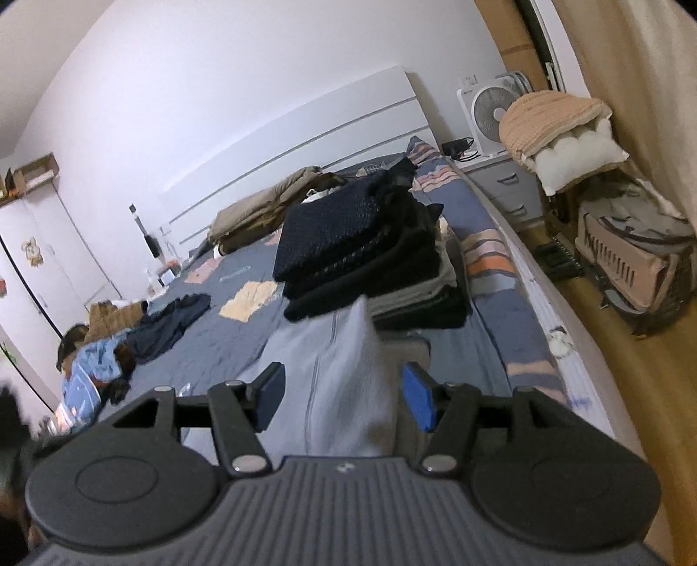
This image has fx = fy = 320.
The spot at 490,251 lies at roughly 60 centimeters from the camera.
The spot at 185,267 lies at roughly 182 centimeters from the camera.
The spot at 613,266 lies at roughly 74 centimeters from the camera.
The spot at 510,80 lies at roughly 109 centimeters from the camera.
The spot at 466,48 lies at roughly 124 centimeters from the camera.
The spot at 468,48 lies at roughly 123 centimeters from the camera.
